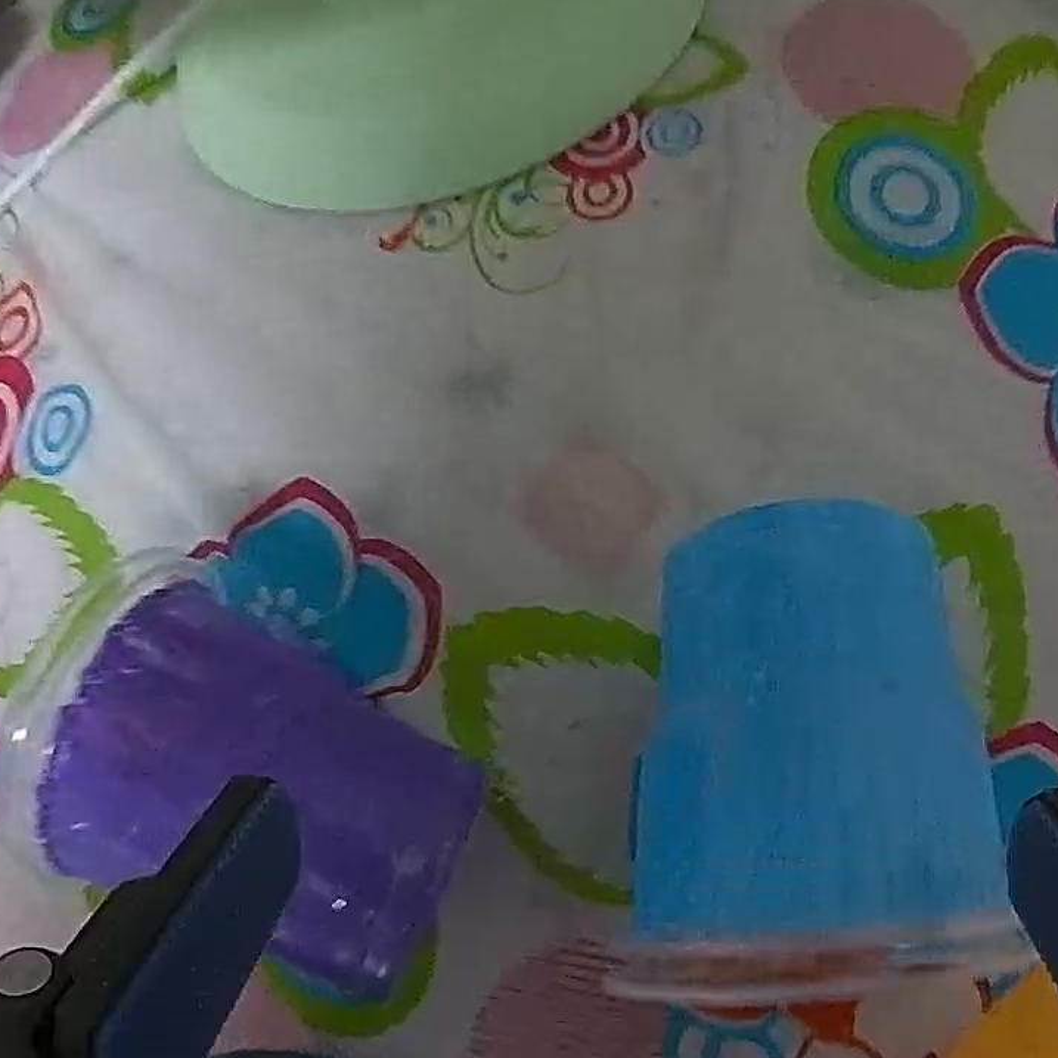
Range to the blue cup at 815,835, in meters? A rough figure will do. The depth is 0.12 meters.
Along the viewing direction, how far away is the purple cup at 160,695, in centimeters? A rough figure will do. Approximately 14 centimeters.
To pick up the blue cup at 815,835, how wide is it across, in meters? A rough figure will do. Approximately 0.06 meters.
